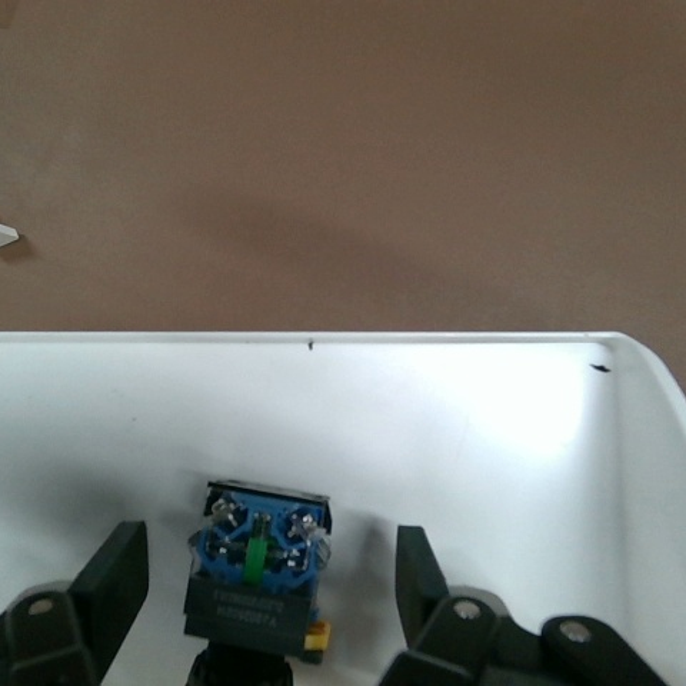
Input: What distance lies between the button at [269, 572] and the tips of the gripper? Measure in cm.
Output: It measures 1.5 centimetres.
